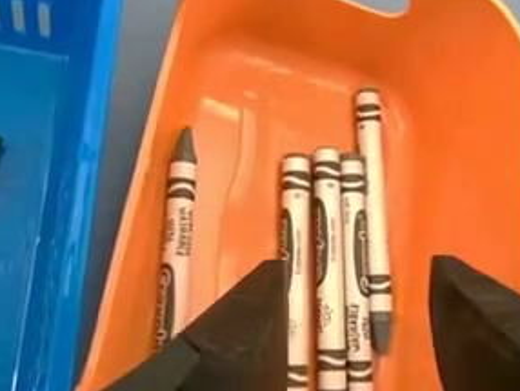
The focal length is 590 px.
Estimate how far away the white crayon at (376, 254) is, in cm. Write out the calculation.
Physical span ≈ 8.9 cm
Endpoints: (367, 89), (382, 351)
Span in the image = √((382 − 367)² + (351 − 89)²) = 262 px
Depth = focal length × physical span / span in the image = 590 × 8.9 / 262 = 20.0 cm
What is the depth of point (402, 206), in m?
0.206
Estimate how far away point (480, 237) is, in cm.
17.1
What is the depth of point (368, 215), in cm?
19.8
